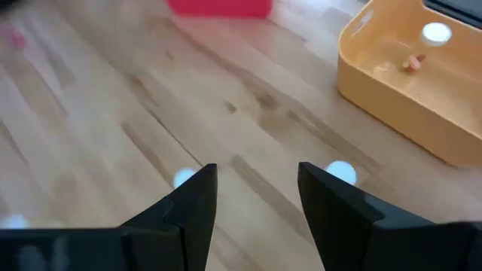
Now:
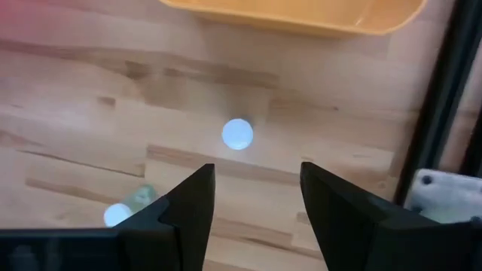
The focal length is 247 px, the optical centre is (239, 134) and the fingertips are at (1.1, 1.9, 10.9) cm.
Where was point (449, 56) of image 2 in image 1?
out of view
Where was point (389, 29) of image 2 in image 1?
out of view
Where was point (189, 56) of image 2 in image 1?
[315, 114]
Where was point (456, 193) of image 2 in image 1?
out of view
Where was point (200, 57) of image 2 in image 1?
[323, 118]
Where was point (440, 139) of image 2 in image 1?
out of view
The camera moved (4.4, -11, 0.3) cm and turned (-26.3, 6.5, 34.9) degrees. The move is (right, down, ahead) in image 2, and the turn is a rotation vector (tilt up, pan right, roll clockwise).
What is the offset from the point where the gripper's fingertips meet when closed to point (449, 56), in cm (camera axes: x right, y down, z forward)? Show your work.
Same point in image 1: out of view, so can't triangulate
Depth ≈ 22.4 cm
Right of the camera ≈ 19.3 cm
Down from the camera ≈ -7.2 cm
Offset = (right, down, depth) - fingertips = (19.3, -7.2, 22.4) - (1.1, 1.9, 10.9) = (18.2, -9.1, 11.5) cm
Between the fingers? no
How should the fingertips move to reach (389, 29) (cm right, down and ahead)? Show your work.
Same point in image 1: out of view, so can't triangulate
Depth ≈ 16.5 cm
Right of the camera ≈ 10.2 cm
Down from the camera ≈ -7.1 cm
Offset = (right, down, depth) - fingertips = (10.2, -7.1, 16.5) - (1.1, 1.9, 10.9) = (9.1, -9.0, 5.6) cm
Between the fingers? no
